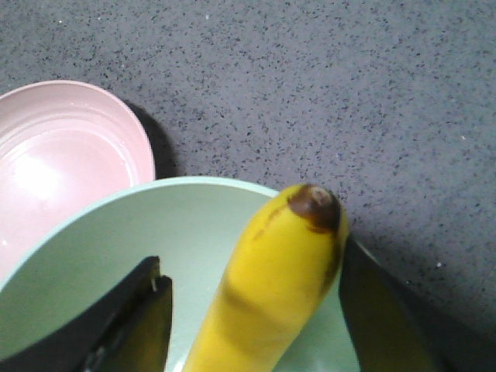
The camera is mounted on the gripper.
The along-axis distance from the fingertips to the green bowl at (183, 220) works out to 7.7 centimeters.
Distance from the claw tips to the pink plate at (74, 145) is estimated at 23.5 centimeters.
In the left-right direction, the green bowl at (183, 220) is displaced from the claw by 3.5 centimeters left.
